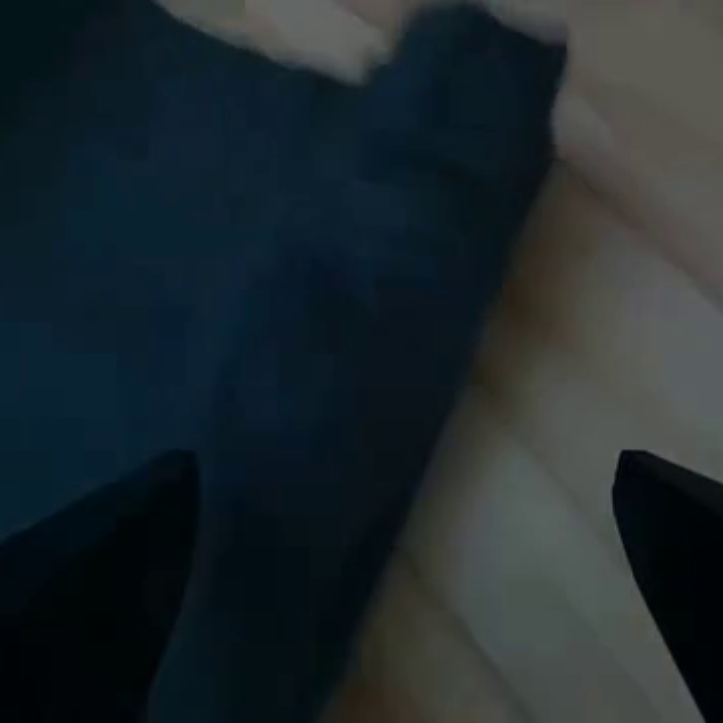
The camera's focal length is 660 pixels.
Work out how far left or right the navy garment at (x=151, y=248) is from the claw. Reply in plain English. The left-right offset of the navy garment at (x=151, y=248) with respect to the end effector is 7.4 cm left.
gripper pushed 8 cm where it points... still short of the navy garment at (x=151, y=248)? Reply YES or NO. YES.
